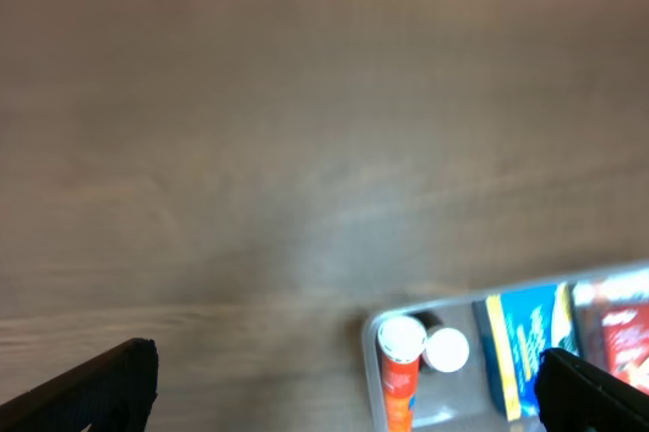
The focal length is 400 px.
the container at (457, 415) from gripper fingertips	348 millimetres
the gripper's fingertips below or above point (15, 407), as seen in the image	above
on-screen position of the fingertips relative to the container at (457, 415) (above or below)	above
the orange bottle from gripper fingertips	193 millimetres
